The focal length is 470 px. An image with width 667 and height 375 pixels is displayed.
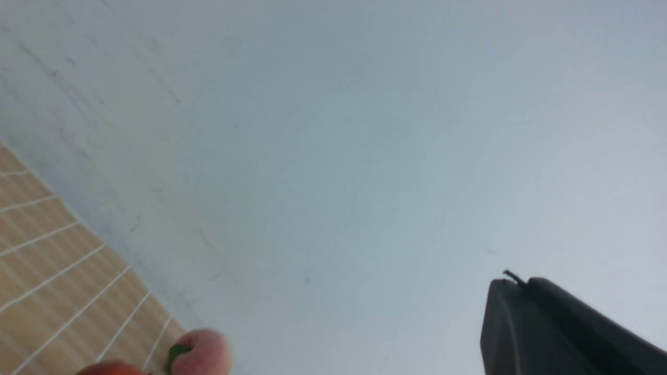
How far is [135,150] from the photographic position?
713 mm

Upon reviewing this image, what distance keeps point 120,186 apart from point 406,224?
0.45 m

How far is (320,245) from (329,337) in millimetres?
160

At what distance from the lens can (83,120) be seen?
2.284 ft

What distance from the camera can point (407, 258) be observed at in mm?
789

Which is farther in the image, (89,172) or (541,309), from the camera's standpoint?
(89,172)

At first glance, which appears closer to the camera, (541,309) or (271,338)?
(541,309)

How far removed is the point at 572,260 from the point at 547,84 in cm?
28.3

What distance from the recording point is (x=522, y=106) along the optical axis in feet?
2.24

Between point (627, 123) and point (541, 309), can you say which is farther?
point (627, 123)

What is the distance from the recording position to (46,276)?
0.52 m

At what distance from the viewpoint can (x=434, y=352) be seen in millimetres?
830

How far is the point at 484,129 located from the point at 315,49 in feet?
0.92

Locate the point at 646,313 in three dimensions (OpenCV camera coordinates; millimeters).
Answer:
(502, 196, 765)

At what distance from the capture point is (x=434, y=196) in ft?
2.48

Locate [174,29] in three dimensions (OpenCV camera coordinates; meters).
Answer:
(-0.240, -0.242, 0.698)

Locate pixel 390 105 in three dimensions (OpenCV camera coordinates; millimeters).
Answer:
(81, -133, 713)

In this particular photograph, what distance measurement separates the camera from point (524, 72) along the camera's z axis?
66.9cm

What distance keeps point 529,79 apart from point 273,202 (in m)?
0.42

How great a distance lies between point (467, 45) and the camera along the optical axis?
2.182 ft

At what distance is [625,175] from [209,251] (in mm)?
646
